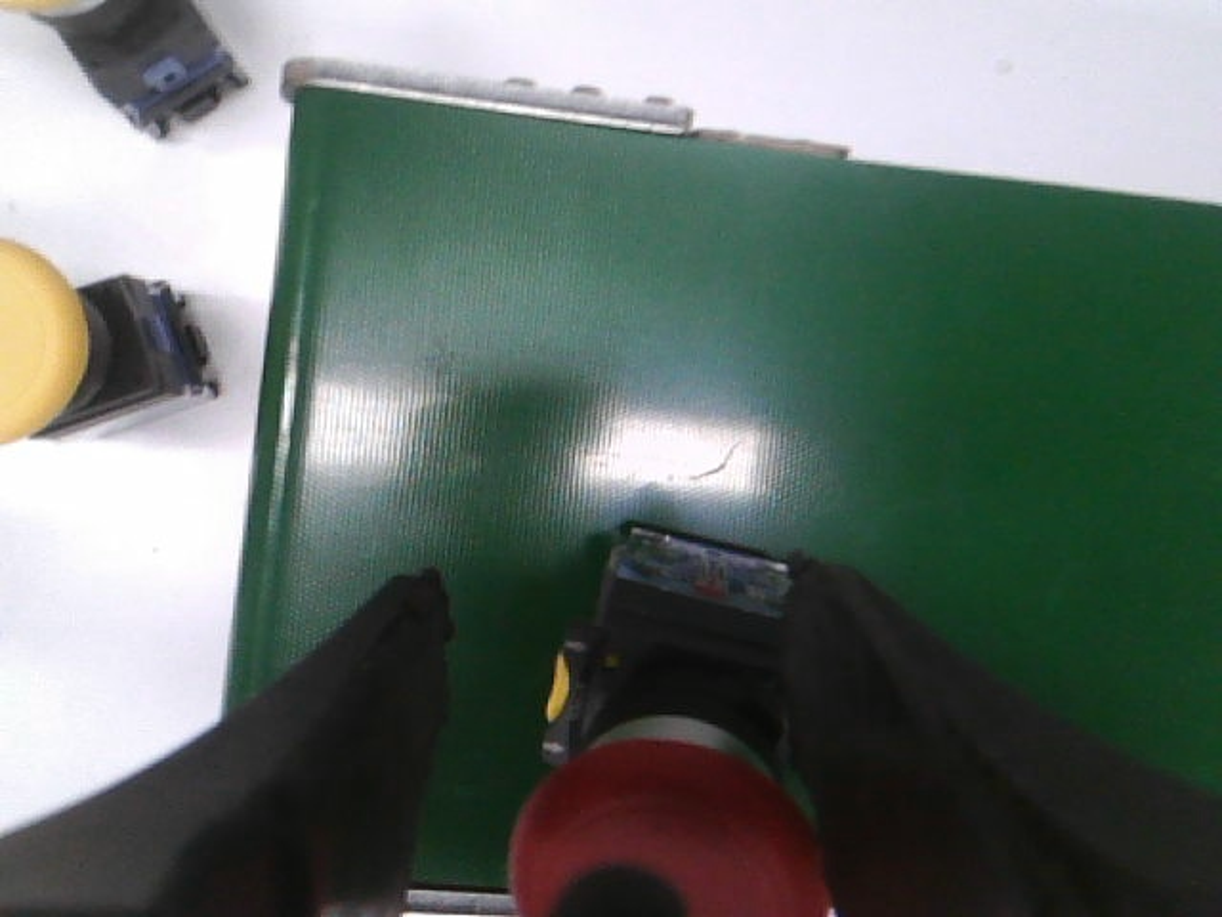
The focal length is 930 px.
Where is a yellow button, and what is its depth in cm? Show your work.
Location: (44, 333)
Edge pixels: (44, 260), (44, 425)
Apparent size = 425 - 260 = 165 px
Physical size ≈ 3.0 cm
Depth = focal length · physical size / apparent size = 930 · 3.0 / 165 = 16.9 cm
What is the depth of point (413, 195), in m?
0.183
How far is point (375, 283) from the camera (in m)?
0.183
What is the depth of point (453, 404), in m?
0.185
